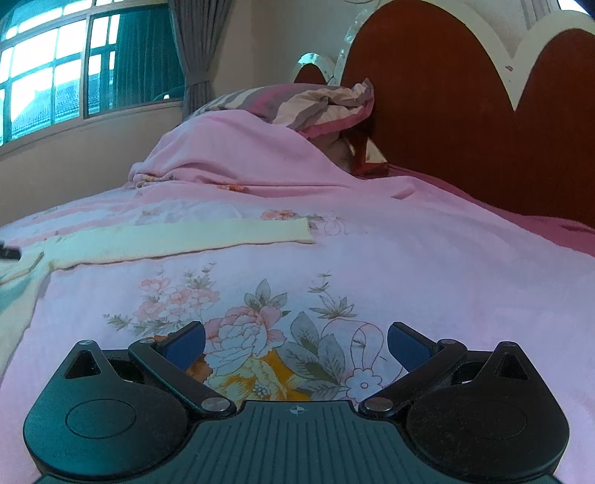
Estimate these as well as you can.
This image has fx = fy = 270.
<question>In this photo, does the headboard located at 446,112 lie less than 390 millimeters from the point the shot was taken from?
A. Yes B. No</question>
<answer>B</answer>
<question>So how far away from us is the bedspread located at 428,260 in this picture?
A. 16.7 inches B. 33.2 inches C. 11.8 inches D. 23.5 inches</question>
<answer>C</answer>
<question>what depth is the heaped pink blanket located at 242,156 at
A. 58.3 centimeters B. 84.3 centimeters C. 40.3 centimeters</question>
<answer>A</answer>
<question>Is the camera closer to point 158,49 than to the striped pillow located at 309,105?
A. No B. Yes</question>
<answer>A</answer>
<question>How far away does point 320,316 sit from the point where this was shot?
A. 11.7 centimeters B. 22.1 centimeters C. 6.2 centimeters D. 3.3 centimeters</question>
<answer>B</answer>
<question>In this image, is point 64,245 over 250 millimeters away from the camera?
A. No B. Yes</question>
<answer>B</answer>
